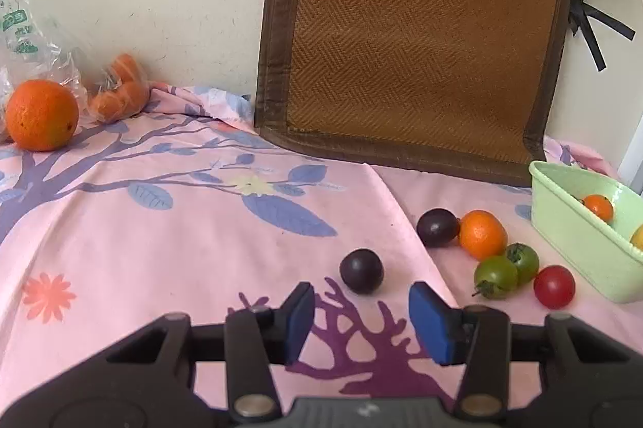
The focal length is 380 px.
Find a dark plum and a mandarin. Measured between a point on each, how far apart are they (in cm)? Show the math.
Dark plum: pixel (437, 228), depth ≈ 25.8 cm
Mandarin: pixel (482, 234), depth ≈ 25.2 cm
Offset in the image plane ≈ 3.0 cm
Depth offset = 25.8 − 25.2 = 0.6 cm
Distance = √(offset in the image plane² + depth offset²) = √(3.0² + 0.6²) = 3.1 cm
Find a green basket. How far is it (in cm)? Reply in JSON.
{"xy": [600, 254], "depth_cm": 25.7}
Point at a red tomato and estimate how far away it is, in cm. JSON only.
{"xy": [553, 286], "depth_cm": 22.4}
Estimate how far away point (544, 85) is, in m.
0.469
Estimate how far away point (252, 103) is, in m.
0.426
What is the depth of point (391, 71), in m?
0.428
